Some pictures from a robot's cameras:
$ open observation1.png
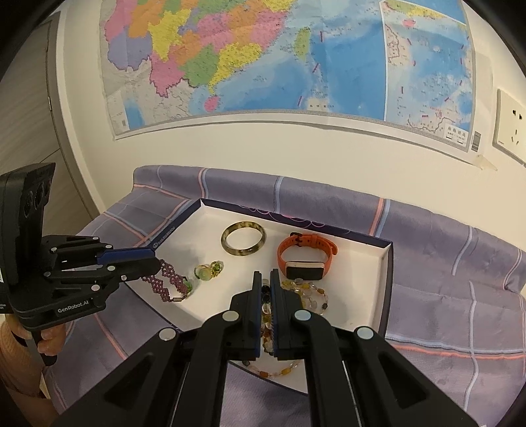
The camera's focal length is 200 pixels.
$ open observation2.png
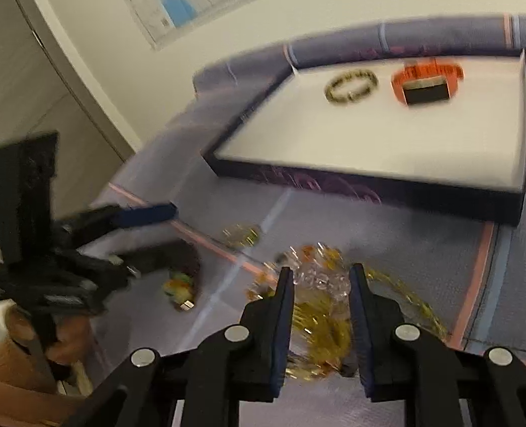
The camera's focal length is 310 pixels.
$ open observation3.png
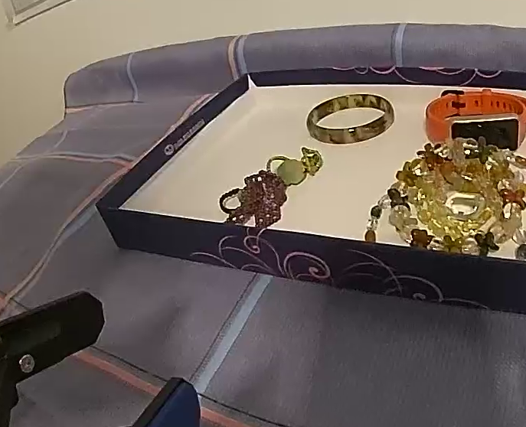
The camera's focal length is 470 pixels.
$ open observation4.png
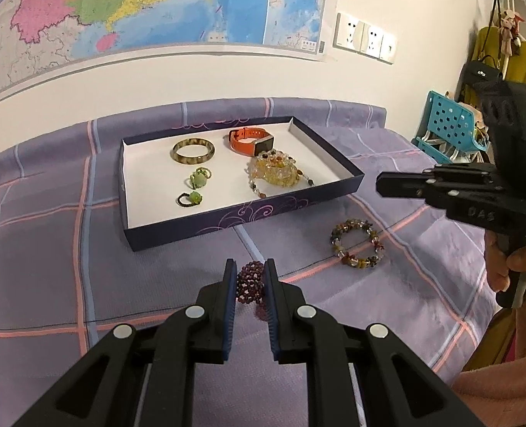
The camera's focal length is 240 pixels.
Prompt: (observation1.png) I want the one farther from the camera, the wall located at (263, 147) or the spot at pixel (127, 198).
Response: The spot at pixel (127, 198).

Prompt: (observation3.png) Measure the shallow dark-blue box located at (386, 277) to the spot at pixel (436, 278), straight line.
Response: 2.1 centimetres.

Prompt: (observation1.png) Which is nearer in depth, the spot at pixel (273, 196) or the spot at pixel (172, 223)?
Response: The spot at pixel (172, 223).

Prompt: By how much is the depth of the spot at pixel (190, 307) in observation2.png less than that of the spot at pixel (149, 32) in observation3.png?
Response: 30.1 centimetres.

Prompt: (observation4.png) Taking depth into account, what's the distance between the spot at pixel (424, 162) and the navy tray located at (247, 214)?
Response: 45.4 centimetres.

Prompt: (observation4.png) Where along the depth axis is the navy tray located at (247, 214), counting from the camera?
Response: 24.1 centimetres.

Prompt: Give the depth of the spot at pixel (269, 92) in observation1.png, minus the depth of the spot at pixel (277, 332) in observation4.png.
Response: 17.3 centimetres.

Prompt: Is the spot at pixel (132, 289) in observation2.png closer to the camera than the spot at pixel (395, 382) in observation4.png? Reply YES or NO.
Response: NO.

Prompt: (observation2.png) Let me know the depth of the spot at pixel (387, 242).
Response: 18.4 centimetres.

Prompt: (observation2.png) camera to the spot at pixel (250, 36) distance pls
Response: 51.0 centimetres.

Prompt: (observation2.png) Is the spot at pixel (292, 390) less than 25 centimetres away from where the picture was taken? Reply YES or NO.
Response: YES.

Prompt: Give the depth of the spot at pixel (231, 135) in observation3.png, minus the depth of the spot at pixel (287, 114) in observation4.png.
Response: -10.5 centimetres.

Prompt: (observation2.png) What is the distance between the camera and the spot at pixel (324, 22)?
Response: 39.3 centimetres.

